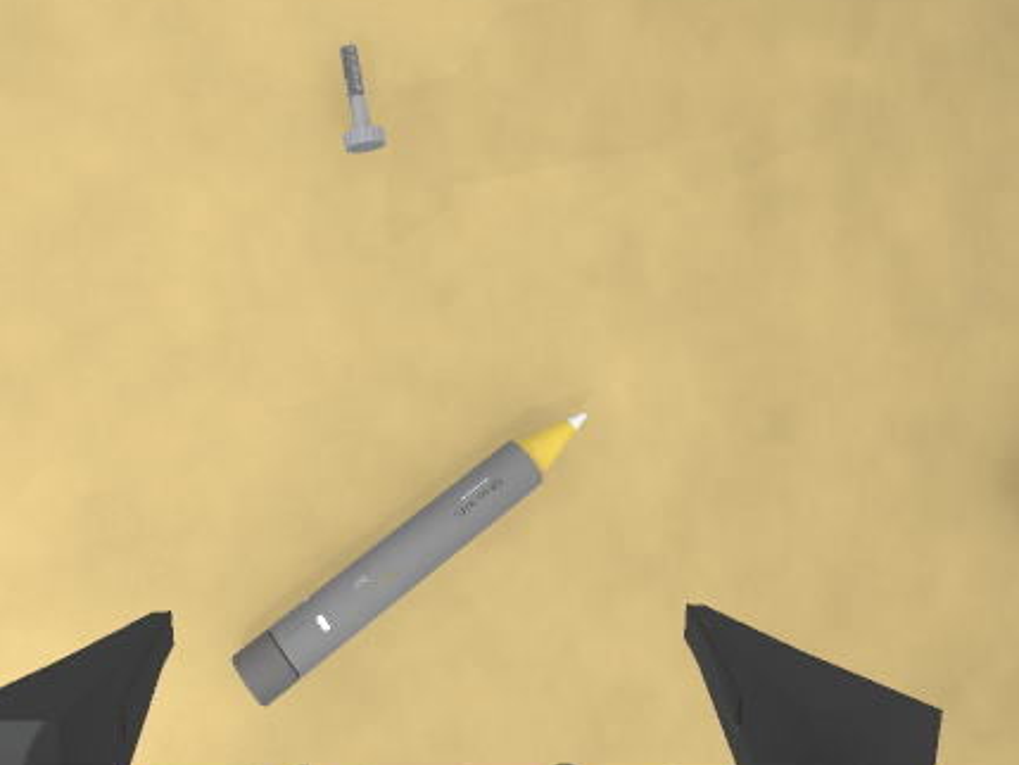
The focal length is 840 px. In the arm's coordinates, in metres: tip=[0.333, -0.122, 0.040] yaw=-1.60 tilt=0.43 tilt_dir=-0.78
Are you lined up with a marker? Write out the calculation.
Marker: pixel (397, 564)
Going straight down, the gripper lands at: (316, 533)
Offset right in the picture ≈ 0.023 m
Offset up in the picture ≈ -0.008 m
Picture right, in the arm's axes = (cos(yaw), sin(yaw)) = (cos(-1.60), sin(-1.60)) = (-0.029, -1.000)
Picture up, in the arm's axes = (-sin(yaw), cos(yaw)) = (1.000, -0.029)
Move = offset right × picture right + offset up × picture up = 0.023 × (-0.029, -1.000) + (-0.008) × (1.000, -0.029) = (-0.009, -0.023) m
New position = tip + move = (0.333, -0.122) + (-0.009, -0.023) = (0.324, -0.145) m
Distance to move = √((-0.009)² + (-0.023)²) = 0.025 m
Lined up (within 0.02 m)? 0.025 ≥ 0.02, so no
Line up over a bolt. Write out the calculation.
Bolt: pixel (359, 108)
Going straight down, the gripper lands at: (316, 533)
Offset right in the picture ≈ 0.014 m
Offset up in the picture ≈ 0.144 m
Picture right, in the arm's axes = (cos(yaw), sin(yaw)) = (cos(-1.60), sin(-1.60)) = (-0.029, -1.000)
Picture up, in the arm's axes = (-sin(yaw), cos(yaw)) = (1.000, -0.029)
Move = offset right × picture right + offset up × picture up = 0.014 × (-0.029, -1.000) + 0.144 × (1.000, -0.029) = (0.144, -0.018) m
New position = tip + move = (0.333, -0.122) + (0.144, -0.018) = (0.477, -0.140) m
Distance to move = √(0.144² + (-0.018)²) = 0.145 m
Lined up before the move (within 0.02 m)? 0.145 ≥ 0.02, so no
